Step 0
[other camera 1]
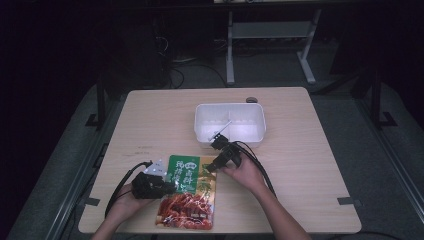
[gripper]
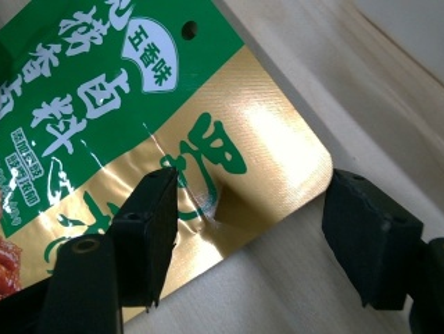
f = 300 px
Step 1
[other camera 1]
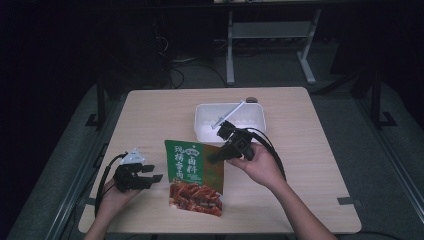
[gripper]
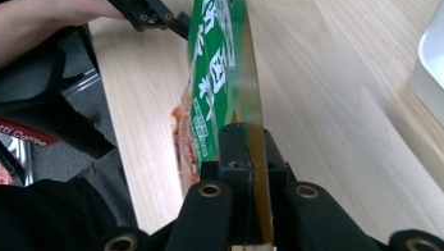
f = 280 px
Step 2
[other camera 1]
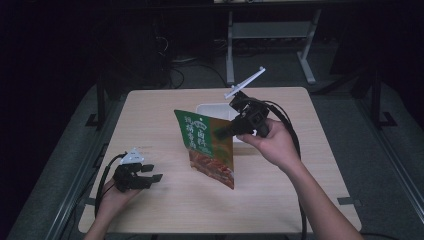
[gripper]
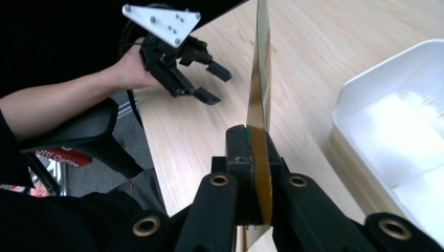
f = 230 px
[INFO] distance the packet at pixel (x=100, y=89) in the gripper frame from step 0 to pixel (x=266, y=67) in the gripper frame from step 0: 0.074 meters
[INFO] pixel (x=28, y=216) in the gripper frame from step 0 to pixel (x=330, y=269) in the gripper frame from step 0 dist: 0.129 meters
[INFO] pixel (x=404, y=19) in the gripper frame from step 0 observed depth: 0.110 meters
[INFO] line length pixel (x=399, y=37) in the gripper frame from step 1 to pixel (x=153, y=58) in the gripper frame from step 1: 0.260 meters
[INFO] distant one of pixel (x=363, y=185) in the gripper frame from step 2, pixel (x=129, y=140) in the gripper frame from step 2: Pixel (x=129, y=140) in the gripper frame from step 2
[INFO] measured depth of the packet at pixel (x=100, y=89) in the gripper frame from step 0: 0.135 meters
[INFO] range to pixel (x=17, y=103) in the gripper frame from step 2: 0.378 meters
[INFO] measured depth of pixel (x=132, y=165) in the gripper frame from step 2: 0.606 meters
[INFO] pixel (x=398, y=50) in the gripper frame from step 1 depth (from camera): 0.253 meters
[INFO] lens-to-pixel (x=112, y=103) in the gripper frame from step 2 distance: 0.436 meters
